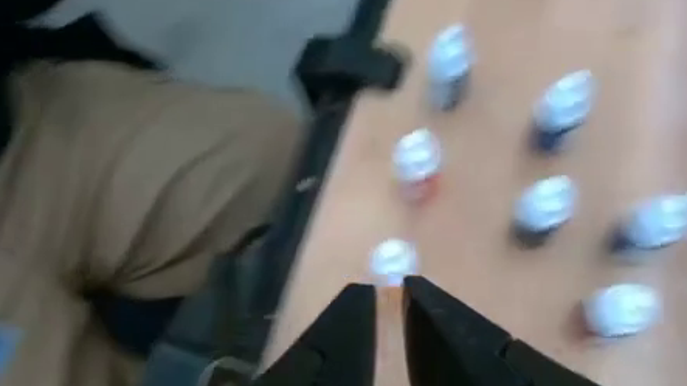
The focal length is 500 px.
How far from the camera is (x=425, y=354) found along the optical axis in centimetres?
8.6

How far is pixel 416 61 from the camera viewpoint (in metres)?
0.283

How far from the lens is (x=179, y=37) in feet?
4.268

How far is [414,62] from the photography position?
28.2cm

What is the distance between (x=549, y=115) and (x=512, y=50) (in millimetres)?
67

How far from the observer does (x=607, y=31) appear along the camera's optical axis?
272mm

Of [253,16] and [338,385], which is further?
[253,16]

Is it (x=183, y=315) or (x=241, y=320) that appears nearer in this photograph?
(x=183, y=315)

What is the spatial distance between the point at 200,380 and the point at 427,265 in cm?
11.2

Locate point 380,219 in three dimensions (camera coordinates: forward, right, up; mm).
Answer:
(248, 18, -13)

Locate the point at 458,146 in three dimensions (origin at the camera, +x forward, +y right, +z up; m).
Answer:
(0.258, 0.059, 0.024)

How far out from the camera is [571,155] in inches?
9.70

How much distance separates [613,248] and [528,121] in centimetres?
7.5

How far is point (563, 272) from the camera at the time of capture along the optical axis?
0.224 m

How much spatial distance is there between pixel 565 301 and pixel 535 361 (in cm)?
17.0

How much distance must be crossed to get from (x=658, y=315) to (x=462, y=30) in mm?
176

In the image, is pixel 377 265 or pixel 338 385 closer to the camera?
pixel 338 385

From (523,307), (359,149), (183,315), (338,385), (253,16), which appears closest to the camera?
(338,385)

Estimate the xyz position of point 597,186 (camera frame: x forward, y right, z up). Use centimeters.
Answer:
(23.8, 12.1, 0.3)

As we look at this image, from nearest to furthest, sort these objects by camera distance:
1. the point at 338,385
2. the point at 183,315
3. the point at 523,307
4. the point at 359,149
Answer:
the point at 338,385, the point at 183,315, the point at 523,307, the point at 359,149

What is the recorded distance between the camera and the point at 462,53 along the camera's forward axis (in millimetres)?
241

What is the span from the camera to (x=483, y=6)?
29.2 cm

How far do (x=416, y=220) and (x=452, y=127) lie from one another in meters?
0.055
